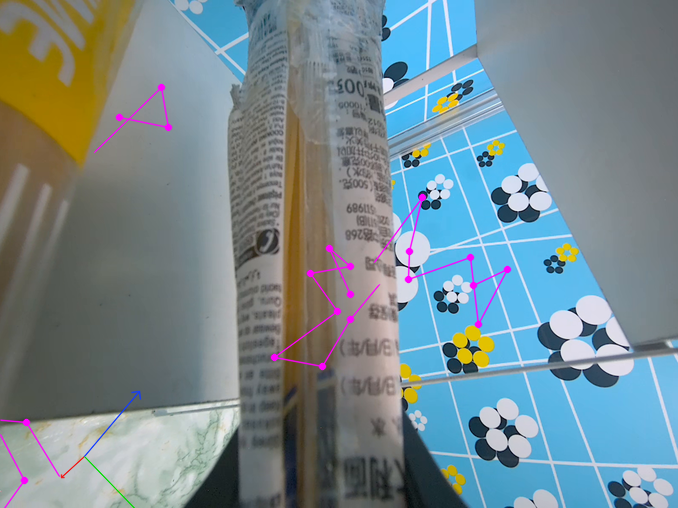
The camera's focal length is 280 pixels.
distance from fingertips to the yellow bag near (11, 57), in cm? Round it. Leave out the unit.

11

